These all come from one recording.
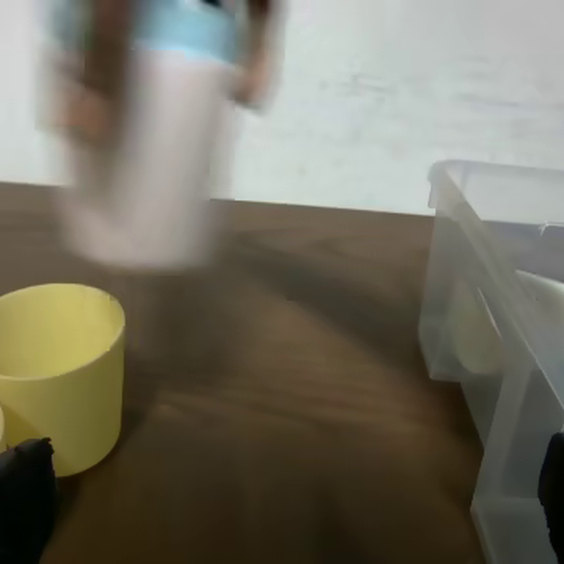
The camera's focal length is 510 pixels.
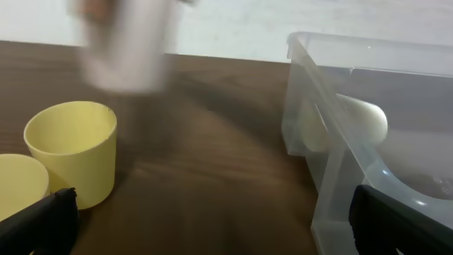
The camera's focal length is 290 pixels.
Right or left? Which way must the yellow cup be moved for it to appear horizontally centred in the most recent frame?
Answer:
right
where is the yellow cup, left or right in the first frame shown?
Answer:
left
